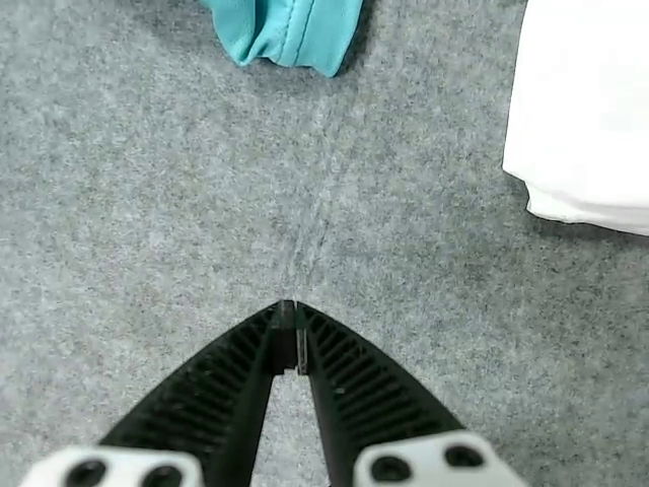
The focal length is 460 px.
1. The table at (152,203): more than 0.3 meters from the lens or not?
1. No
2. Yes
1. No
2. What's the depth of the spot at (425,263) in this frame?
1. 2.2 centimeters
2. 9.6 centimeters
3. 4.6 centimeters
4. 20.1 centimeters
4. 20.1 centimeters
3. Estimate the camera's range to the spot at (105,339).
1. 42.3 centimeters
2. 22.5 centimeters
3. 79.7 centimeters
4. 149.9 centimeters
2. 22.5 centimeters
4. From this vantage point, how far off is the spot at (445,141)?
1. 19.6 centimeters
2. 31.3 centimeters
1. 19.6 centimeters
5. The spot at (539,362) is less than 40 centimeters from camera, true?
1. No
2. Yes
2. Yes
